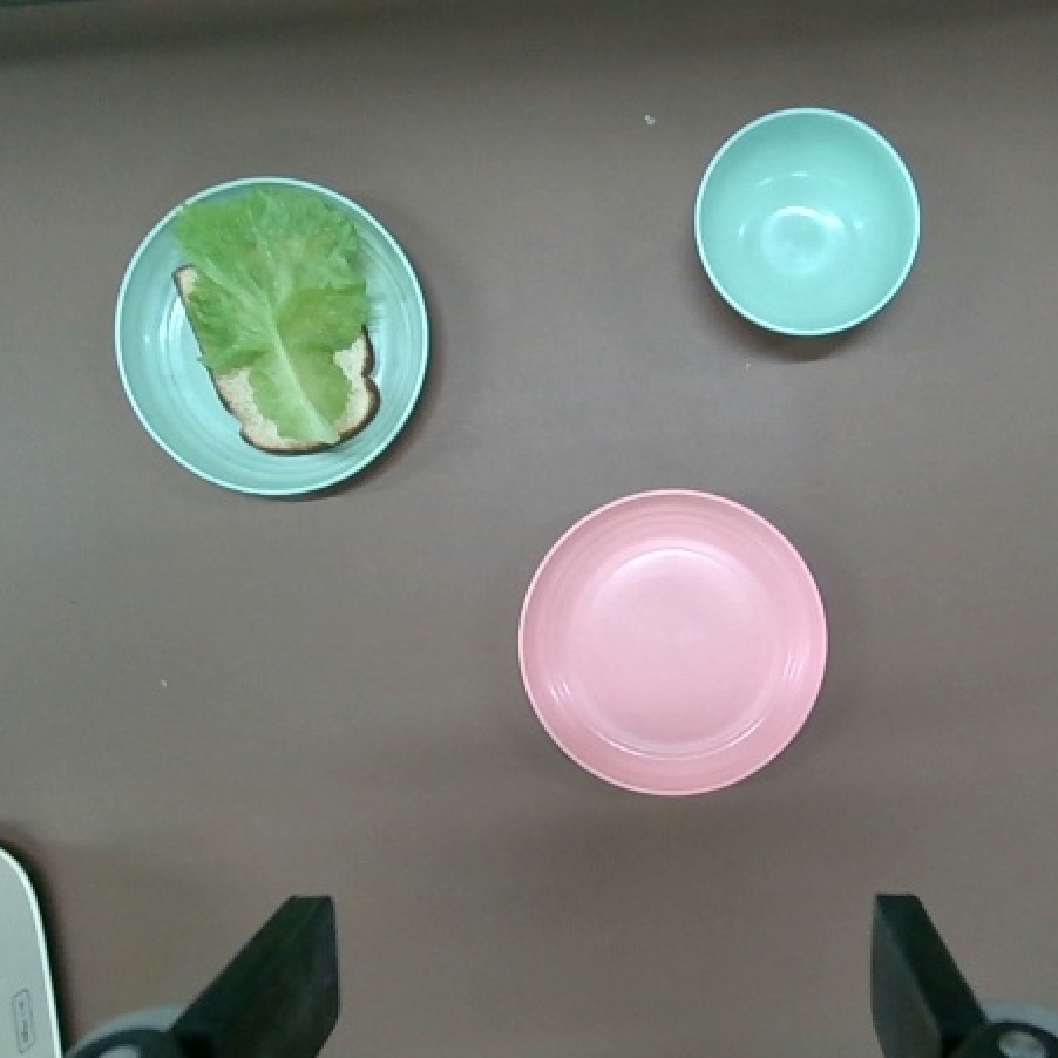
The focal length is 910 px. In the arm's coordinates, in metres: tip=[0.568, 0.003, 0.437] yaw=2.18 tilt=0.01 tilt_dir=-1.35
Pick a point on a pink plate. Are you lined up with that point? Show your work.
Pink plate: pixel (674, 634)
Spot straight below the gripper: (655, 612)
Gap right in the picture ≈ 0.013 m
Gap up in the picture ≈ -0.015 m
Picture right, in the arm's axes = (cos(yaw), sin(yaw)) = (cos(2.18), sin(2.18)) = (-0.572, 0.820)
Picture up, in the arm's axes = (-sin(yaw), cos(yaw)) = (-0.820, -0.572)
Move = gap right × picture right + gap up × picture up = 0.013 × (-0.572, 0.820) + (-0.015) × (-0.820, -0.572) = (0.005, 0.019) m
New position = tip + move = (0.568, 0.003) + (0.005, 0.019) = (0.573, 0.022) m
Length of the move = √(0.005² + 0.019²) = 0.01965 m
Lined up (within 0.02 m)? 0.01965 < 0.02, so yes
